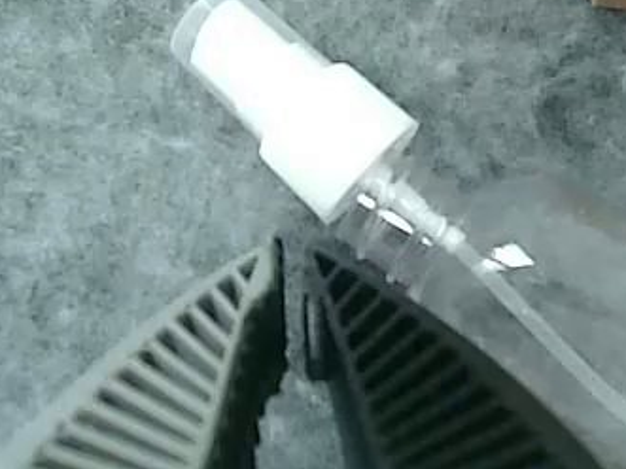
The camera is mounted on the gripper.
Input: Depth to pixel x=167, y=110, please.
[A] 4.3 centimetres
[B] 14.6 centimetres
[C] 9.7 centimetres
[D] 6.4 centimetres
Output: B
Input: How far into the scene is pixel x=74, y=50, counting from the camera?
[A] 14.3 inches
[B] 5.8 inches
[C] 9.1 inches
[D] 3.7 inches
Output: B
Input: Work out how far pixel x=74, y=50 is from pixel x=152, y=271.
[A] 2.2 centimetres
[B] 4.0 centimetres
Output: B
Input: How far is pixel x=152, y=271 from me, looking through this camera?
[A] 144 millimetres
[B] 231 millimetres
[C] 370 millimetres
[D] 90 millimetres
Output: A
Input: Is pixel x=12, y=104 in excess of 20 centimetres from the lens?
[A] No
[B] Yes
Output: A
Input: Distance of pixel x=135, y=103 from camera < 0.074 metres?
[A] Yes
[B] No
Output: B
